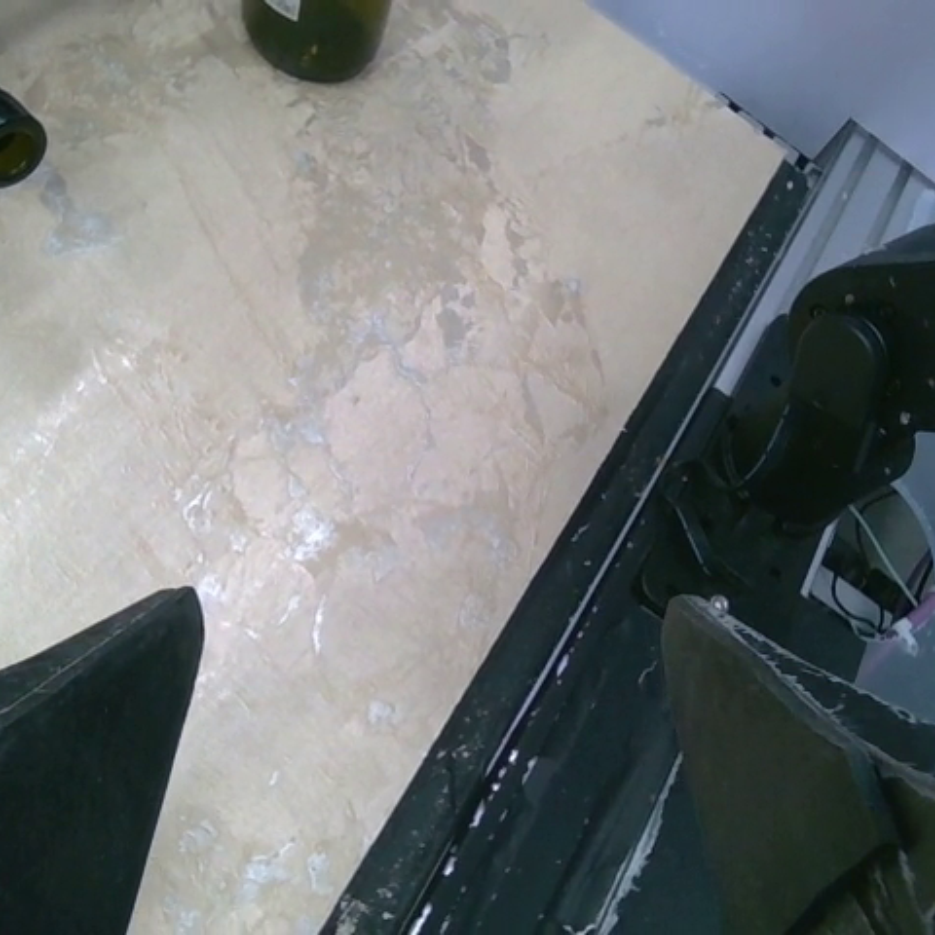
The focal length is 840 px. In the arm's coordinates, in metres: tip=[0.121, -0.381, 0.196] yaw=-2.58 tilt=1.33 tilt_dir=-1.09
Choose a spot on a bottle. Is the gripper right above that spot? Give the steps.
Bottle: pixel (314, 37)
Going straight down, the gripper lands at: (302, 763)
Error right in the picture ≈ -0.031 m
Error up in the picture ≈ 0.332 m
Picture right, in the arm's axes = (cos(yaw), sin(yaw)) = (cos(-2.58), sin(-2.58)) = (-0.846, -0.533)
Picture up, in the arm's axes = (-sin(yaw), cos(yaw)) = (0.533, -0.846)
Move = error right × picture right + error up × picture up = -0.031 × (-0.846, -0.533) + 0.332 × (0.533, -0.846) = (0.203, -0.264) m
Goal = tip + move = (0.121, -0.381) + (0.203, -0.264) = (0.324, -0.645) m
Distance to move = √(0.203² + (-0.264)²) = 0.333 m
Lined up (within 0.02 m)? 0.333 ≥ 0.02, so no
